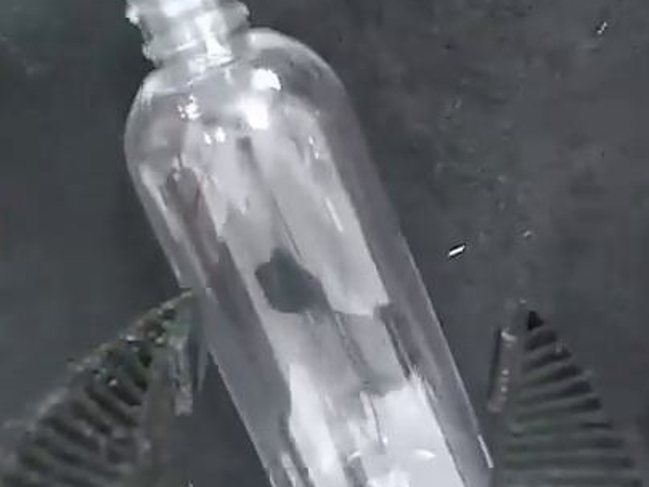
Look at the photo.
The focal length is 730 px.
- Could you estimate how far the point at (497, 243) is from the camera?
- 15.8cm
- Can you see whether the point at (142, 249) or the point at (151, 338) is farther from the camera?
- the point at (142, 249)
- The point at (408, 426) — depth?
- 14.1cm
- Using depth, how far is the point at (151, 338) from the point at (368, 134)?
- 6.4cm
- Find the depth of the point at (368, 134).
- 15.2cm
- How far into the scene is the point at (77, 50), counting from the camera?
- 14.5cm
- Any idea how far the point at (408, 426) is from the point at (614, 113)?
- 7.6cm
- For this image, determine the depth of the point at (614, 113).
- 15.3cm
